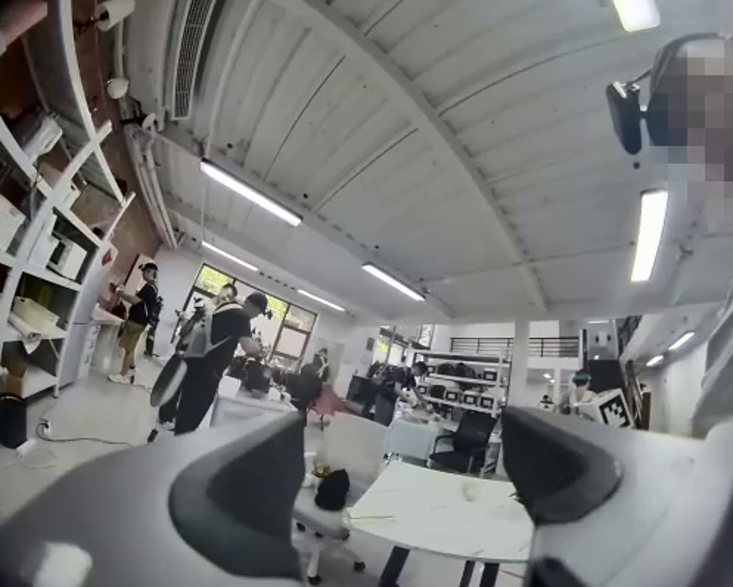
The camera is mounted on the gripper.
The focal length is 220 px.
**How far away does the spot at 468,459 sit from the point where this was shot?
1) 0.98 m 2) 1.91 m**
2)

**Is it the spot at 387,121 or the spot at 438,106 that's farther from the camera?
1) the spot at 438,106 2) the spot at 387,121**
2)

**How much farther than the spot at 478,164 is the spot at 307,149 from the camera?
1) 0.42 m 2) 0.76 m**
1)

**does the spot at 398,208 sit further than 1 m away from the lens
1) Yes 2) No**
1)

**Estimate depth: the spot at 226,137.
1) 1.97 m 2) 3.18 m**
1)

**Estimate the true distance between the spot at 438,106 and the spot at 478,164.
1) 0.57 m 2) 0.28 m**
1)

